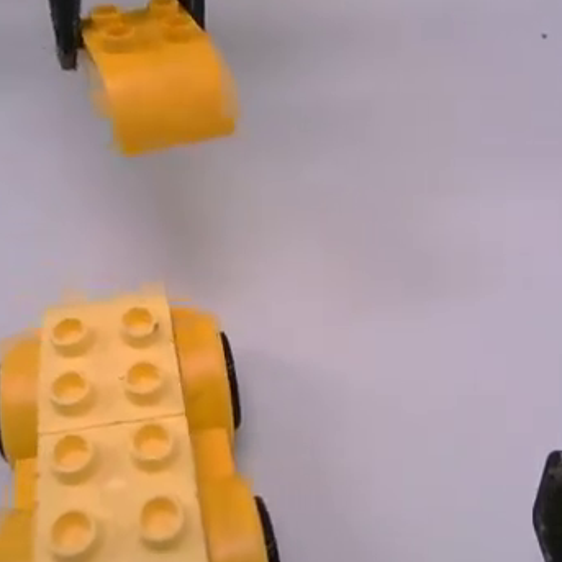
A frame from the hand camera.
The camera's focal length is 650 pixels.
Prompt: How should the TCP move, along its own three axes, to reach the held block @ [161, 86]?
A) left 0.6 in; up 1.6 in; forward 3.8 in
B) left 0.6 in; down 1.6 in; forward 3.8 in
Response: A

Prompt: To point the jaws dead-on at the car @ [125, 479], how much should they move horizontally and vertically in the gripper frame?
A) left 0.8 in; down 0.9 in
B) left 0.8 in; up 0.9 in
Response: A

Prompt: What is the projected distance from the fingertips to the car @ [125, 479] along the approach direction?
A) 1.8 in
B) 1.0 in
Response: B

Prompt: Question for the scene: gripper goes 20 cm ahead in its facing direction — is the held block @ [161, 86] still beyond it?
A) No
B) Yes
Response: A

